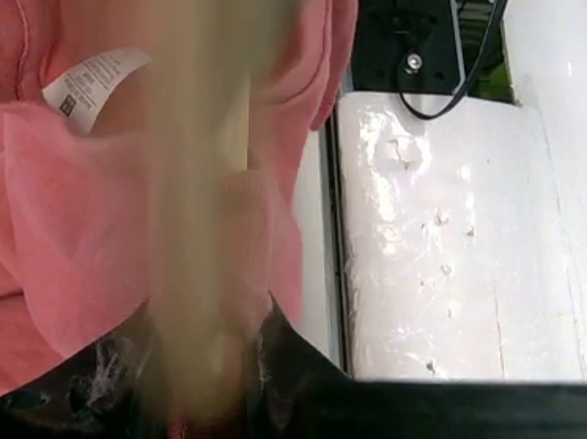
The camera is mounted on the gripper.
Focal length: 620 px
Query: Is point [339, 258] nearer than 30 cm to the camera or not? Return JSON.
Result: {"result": false}
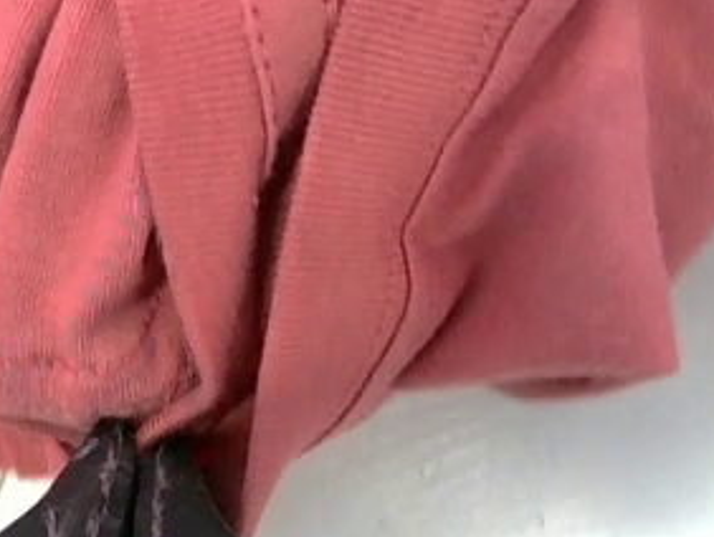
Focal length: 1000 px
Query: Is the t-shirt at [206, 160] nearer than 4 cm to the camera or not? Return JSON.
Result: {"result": false}
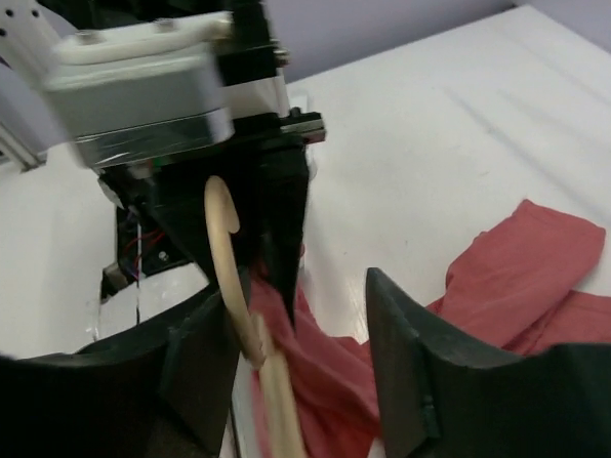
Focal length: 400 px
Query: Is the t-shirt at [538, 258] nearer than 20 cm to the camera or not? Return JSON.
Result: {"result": false}
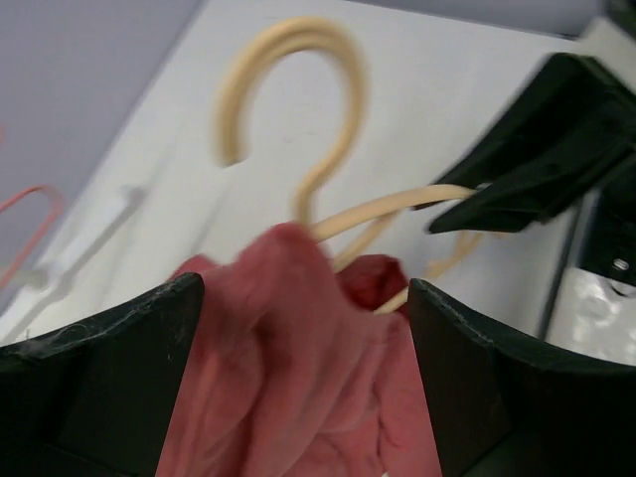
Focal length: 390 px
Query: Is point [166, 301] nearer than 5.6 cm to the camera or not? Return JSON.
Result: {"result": false}
